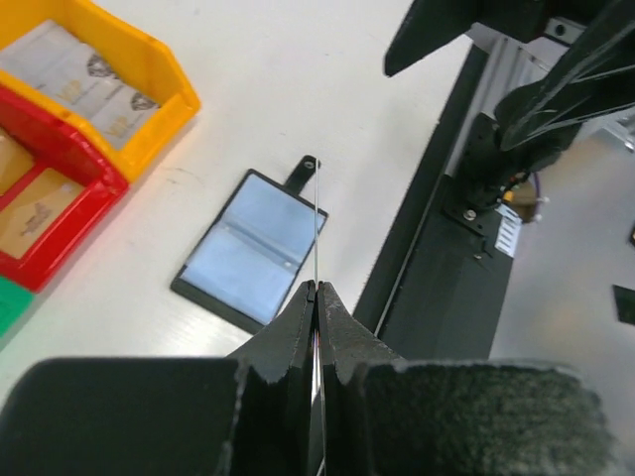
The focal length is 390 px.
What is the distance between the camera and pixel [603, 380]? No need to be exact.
0.49 meters
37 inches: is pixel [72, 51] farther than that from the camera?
no
